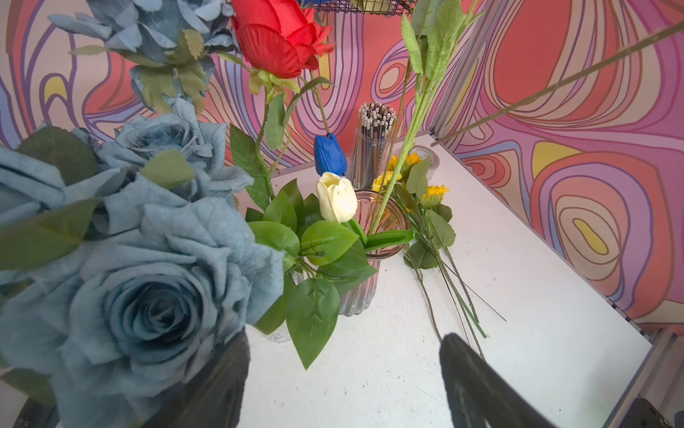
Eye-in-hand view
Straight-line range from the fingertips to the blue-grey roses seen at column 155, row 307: 69 mm.
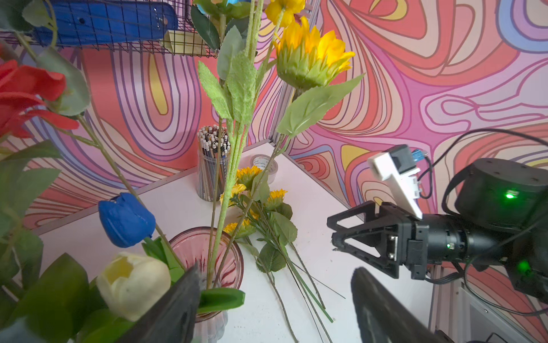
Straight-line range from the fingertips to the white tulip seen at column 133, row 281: 84 mm.
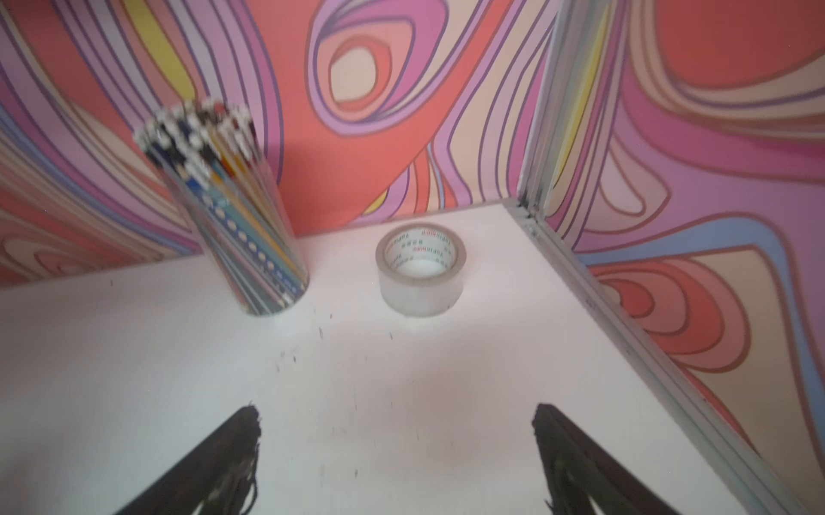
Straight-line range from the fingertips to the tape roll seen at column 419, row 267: 271 mm.
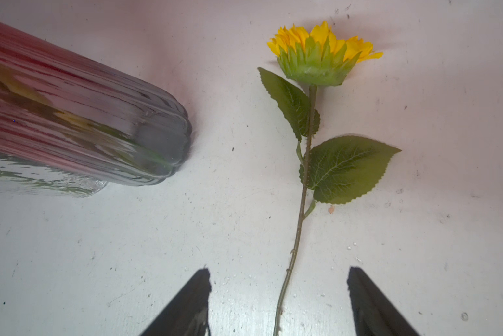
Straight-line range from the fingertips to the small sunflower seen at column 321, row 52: 156 mm.
